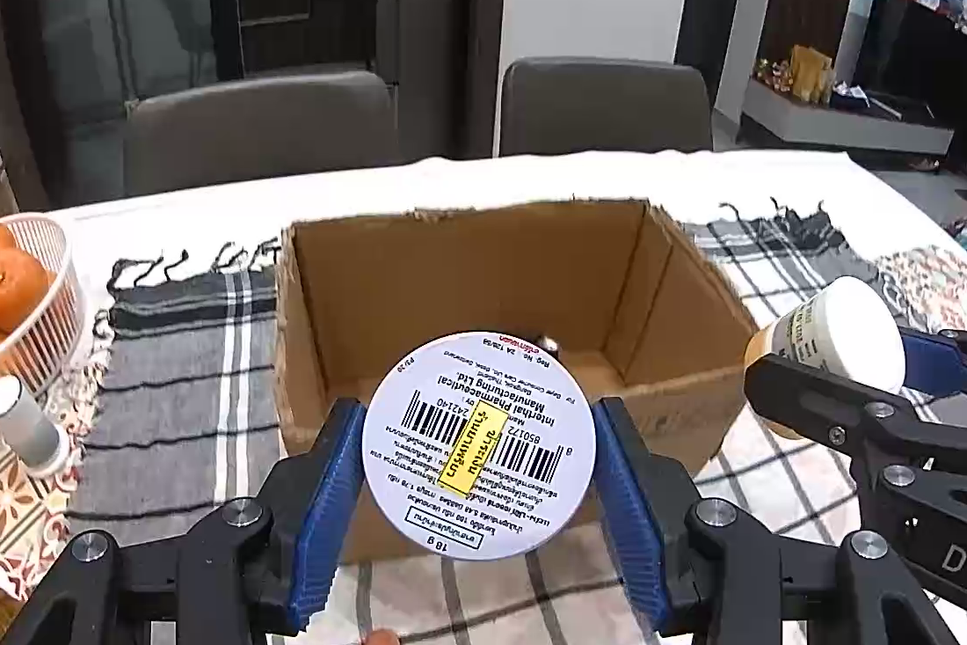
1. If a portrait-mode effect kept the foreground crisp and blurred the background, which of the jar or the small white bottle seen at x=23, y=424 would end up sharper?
The jar
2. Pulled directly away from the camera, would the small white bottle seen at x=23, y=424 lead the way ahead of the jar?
Yes
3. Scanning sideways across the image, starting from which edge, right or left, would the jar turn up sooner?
Right
